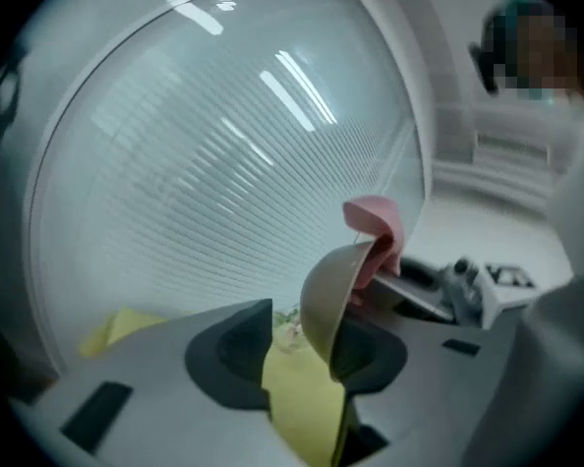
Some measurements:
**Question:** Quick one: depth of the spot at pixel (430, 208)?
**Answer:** In camera coordinates, the spot at pixel (430, 208) has a depth of 132 cm.

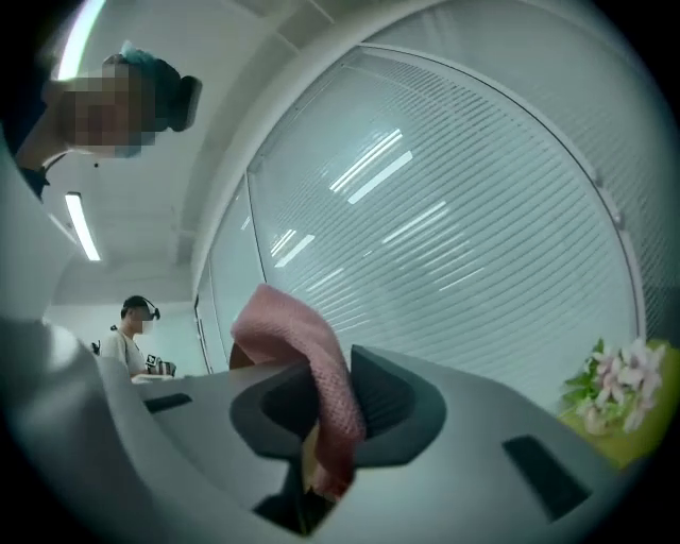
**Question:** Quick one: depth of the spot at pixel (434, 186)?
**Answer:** In camera coordinates, the spot at pixel (434, 186) has a depth of 33 cm.

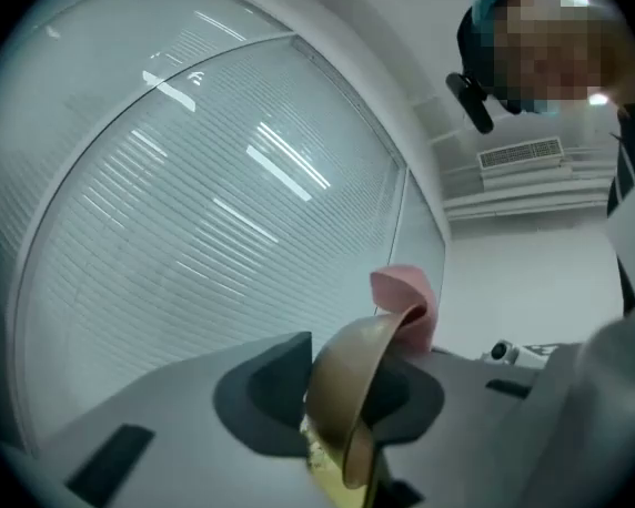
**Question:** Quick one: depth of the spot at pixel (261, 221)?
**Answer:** In camera coordinates, the spot at pixel (261, 221) has a depth of 44 cm.

